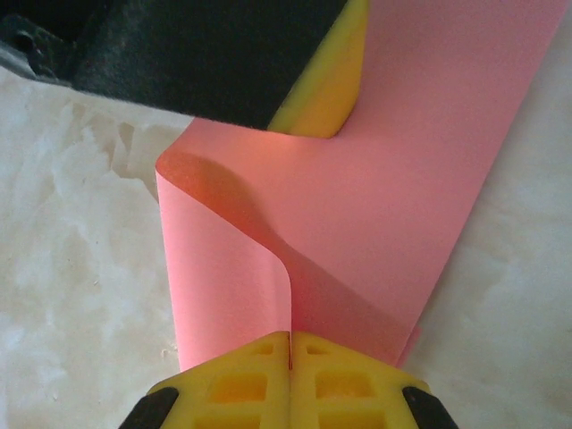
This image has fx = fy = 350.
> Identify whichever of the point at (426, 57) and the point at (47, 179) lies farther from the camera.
The point at (47, 179).
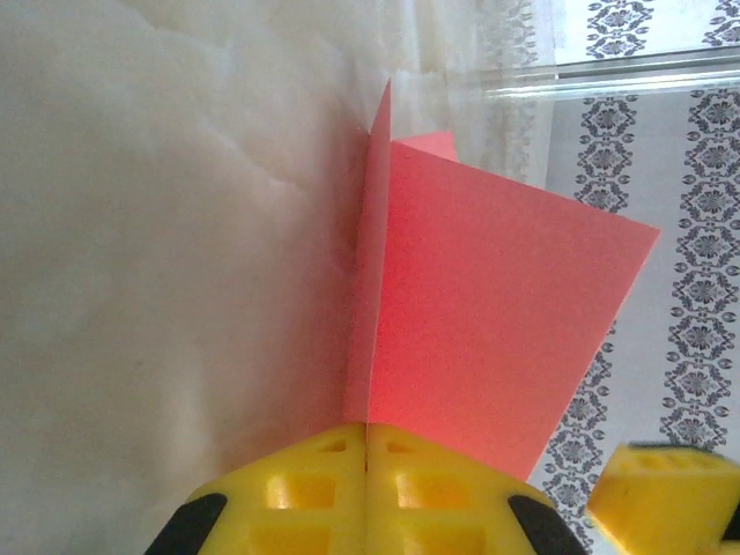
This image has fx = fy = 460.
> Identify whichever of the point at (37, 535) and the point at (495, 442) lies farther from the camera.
The point at (495, 442).
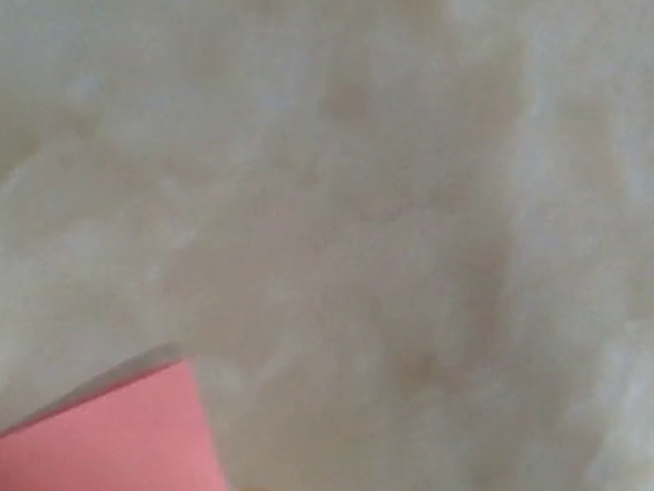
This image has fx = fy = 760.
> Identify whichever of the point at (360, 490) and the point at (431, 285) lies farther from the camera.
The point at (431, 285).
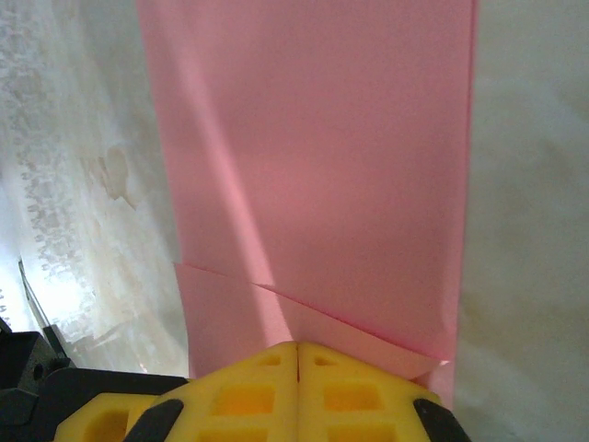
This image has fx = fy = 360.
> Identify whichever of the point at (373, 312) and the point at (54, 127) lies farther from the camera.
The point at (54, 127).
